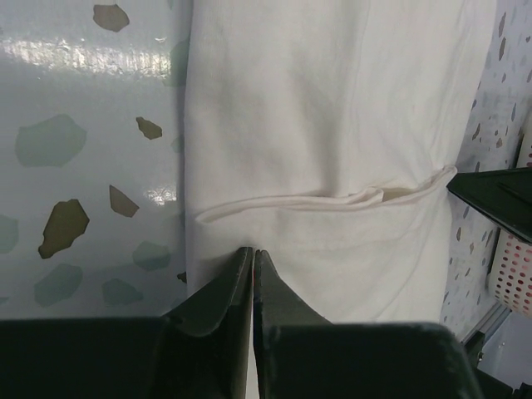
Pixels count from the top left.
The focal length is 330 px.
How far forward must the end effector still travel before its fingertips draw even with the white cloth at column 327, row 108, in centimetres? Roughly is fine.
6 cm.
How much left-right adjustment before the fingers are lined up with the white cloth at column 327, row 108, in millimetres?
36 mm right.
